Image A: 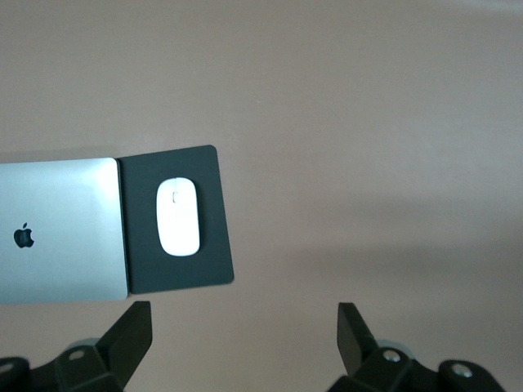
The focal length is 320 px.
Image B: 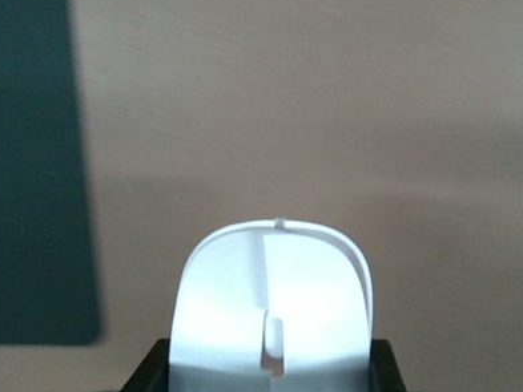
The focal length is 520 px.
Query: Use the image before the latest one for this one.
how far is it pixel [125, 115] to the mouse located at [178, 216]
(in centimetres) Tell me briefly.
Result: Straight-line distance, pixel [125, 115] to the mouse located at [178, 216]: 16.9 cm.
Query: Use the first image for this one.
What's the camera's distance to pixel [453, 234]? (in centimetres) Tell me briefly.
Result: Relative to the camera, pixel [453, 234] sits at a depth of 46.1 cm.
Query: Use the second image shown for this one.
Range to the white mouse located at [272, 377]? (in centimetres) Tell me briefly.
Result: Measured from the camera, the white mouse located at [272, 377] is 13.8 cm away.
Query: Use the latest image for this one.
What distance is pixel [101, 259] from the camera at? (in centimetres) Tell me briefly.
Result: From where the picture was taken, pixel [101, 259] is about 29.6 cm away.
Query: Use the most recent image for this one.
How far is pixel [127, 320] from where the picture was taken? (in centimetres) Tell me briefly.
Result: Seen from the camera, pixel [127, 320] lies at a depth of 30.2 cm.
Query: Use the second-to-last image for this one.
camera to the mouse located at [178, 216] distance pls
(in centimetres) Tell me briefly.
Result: Along the camera's viewing axis, the mouse located at [178, 216] is 46.0 cm out.
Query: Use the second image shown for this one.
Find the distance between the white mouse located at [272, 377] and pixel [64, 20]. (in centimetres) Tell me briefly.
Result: The real-world distance between the white mouse located at [272, 377] and pixel [64, 20] is approximately 22.0 cm.
